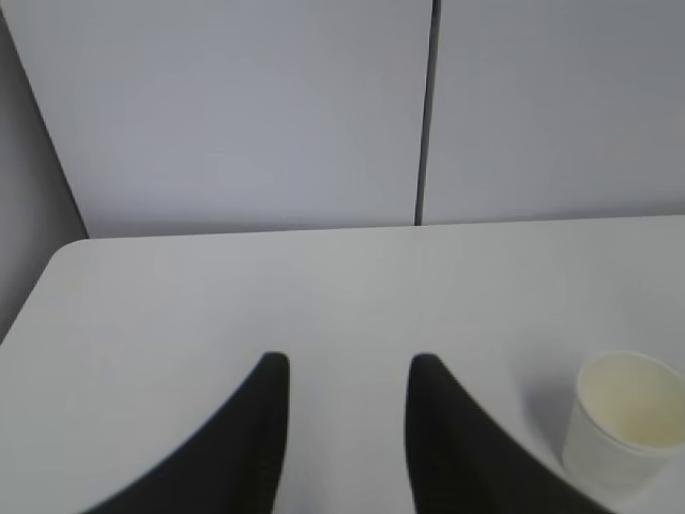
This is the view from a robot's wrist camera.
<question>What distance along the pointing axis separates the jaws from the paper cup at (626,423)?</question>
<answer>19.0 cm</answer>
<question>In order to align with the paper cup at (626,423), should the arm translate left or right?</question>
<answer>right</answer>
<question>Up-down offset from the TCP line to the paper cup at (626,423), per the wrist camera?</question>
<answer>16.7 cm down</answer>
